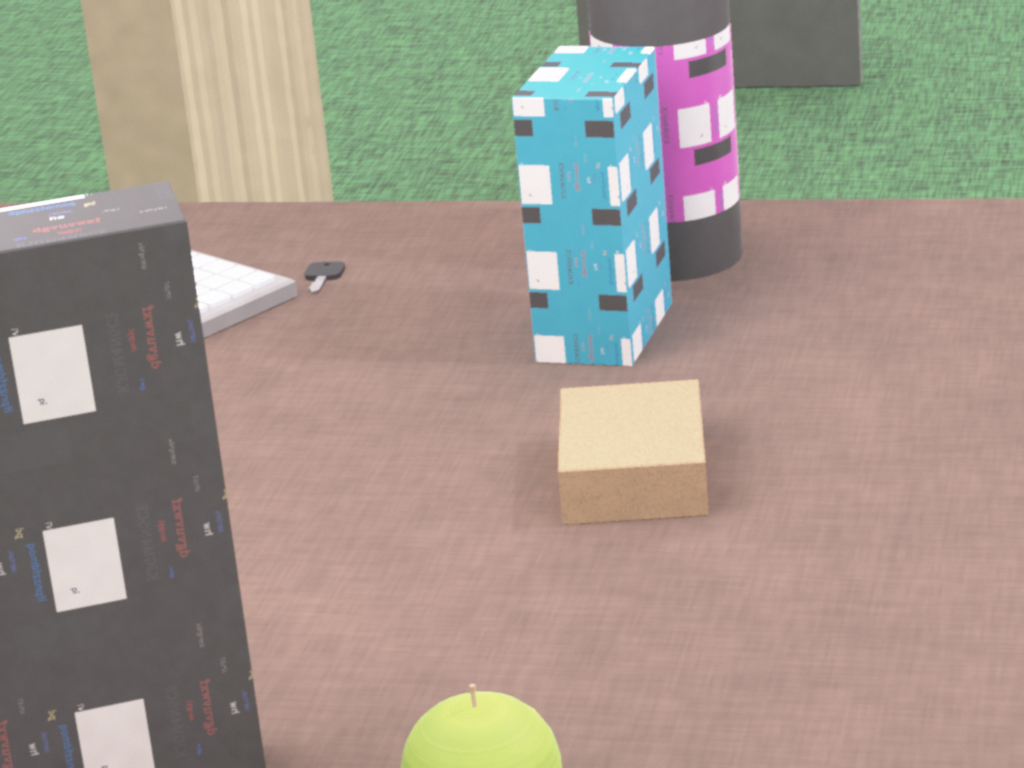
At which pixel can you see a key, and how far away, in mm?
[323,274], 1774 mm

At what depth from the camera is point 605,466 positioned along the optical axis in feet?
4.622

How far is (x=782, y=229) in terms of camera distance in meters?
1.787

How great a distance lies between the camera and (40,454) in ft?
3.646

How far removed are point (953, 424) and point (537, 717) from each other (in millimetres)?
435

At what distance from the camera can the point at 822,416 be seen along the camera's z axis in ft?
4.977

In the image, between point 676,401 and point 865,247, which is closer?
point 676,401

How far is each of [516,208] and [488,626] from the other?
1.933ft

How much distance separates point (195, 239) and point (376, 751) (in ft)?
2.316

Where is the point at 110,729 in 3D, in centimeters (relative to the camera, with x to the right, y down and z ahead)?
(-17.3, 14.9, 116.7)

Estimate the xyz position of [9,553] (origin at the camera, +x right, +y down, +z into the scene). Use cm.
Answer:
(-20.9, 7.0, 112.4)

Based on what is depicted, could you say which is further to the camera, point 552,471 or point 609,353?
point 609,353

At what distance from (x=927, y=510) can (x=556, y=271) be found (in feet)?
0.978

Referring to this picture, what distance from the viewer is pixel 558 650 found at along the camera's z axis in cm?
130.2

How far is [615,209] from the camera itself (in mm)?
1563

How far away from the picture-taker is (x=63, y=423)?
1.109 meters

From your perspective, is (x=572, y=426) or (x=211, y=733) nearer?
(x=211, y=733)

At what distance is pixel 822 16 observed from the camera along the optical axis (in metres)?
4.853
